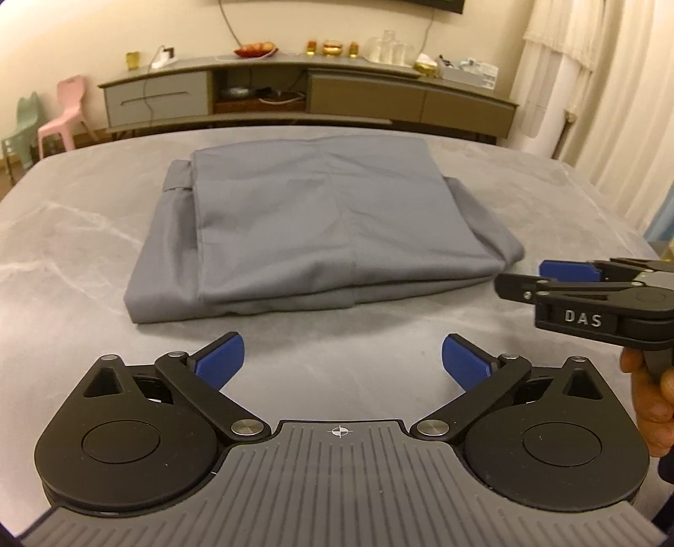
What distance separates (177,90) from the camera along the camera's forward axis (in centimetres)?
132.7

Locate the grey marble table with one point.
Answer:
(64, 219)

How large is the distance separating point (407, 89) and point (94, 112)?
211.0 cm

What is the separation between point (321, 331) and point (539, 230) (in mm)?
343

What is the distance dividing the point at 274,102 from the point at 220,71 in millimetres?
386

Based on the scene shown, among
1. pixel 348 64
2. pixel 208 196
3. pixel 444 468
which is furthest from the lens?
pixel 348 64

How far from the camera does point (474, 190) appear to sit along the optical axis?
436 mm

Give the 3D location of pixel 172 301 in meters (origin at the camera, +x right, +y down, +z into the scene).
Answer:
(-0.130, 0.025, 0.214)

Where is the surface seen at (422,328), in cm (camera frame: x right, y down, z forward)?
(6.4, 4.9, 24.6)

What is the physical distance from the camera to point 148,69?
1.291 metres

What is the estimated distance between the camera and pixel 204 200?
0.859 feet

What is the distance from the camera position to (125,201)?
33.7 cm

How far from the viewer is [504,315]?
260 mm

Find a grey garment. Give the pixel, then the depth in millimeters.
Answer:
(320, 223), 257 millimeters

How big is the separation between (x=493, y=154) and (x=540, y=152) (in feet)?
5.156

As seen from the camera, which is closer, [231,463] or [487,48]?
[231,463]

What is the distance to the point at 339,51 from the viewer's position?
1561 millimetres

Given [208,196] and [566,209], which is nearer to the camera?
[208,196]

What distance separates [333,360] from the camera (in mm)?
220
